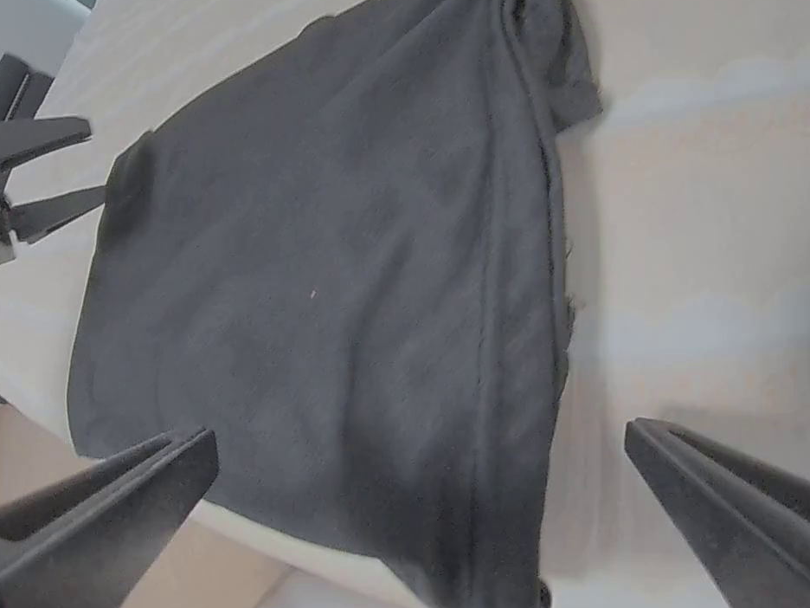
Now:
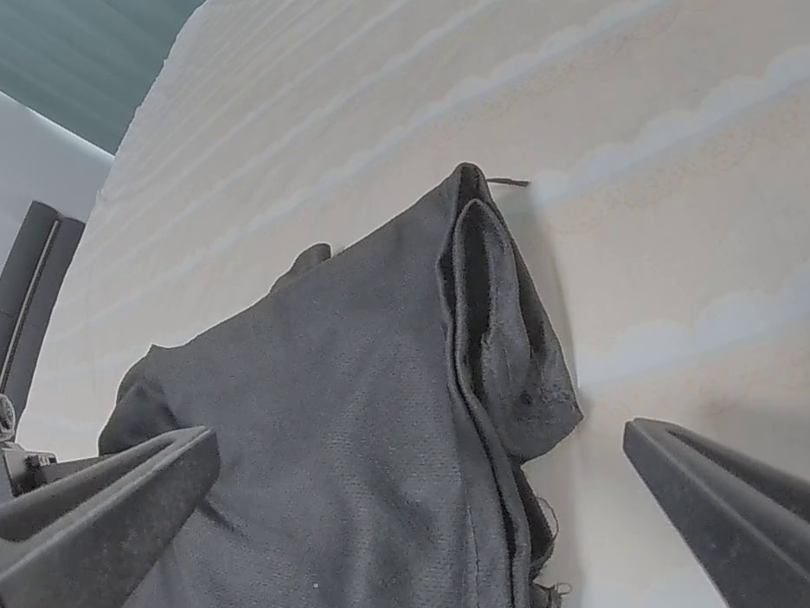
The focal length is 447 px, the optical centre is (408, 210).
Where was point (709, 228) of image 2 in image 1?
[729, 2]
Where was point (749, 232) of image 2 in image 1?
[767, 9]
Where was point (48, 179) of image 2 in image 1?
[20, 32]
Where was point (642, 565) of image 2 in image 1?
[658, 293]
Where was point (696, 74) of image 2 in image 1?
out of view
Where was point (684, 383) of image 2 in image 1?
[702, 121]
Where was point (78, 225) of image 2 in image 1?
[48, 78]
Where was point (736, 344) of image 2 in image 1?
[753, 92]
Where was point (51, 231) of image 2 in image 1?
[21, 85]
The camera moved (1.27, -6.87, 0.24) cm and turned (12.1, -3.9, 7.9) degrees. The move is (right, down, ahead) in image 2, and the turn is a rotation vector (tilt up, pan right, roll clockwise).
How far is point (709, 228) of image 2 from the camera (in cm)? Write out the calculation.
Same point in image 1: (729, 2)
Lens distortion: too large to triangulate
Depth: about 13.6 cm
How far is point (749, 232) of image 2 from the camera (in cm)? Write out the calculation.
Same point in image 1: (767, 9)
Lens distortion: too large to triangulate
Depth: about 12.6 cm
